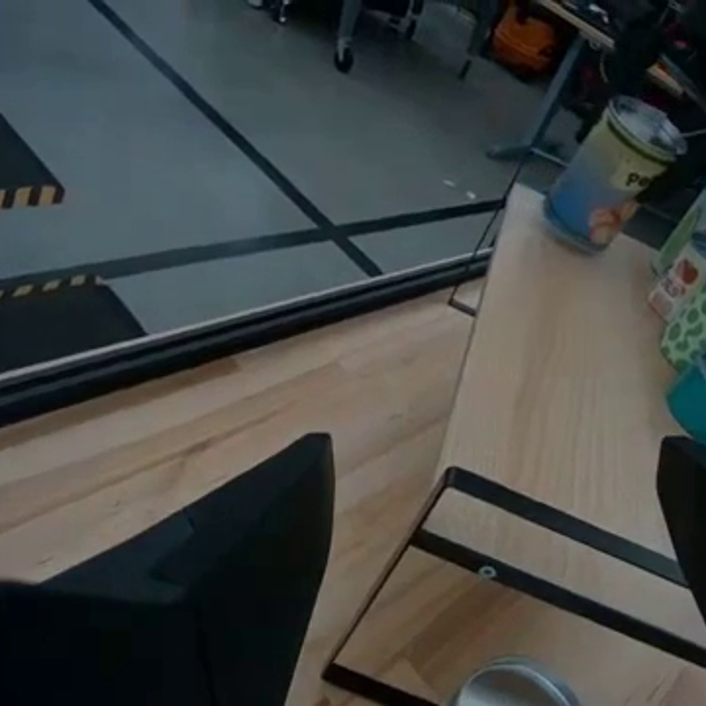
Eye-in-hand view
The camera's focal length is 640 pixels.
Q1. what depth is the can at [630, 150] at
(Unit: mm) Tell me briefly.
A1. Around 463 millimeters.

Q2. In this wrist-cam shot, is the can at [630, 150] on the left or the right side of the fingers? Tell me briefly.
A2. Right for the can at [630, 150].

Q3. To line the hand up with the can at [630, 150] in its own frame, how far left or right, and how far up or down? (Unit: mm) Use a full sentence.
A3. Move the gripper 121 millimeters to the right and 41 millimeters up.

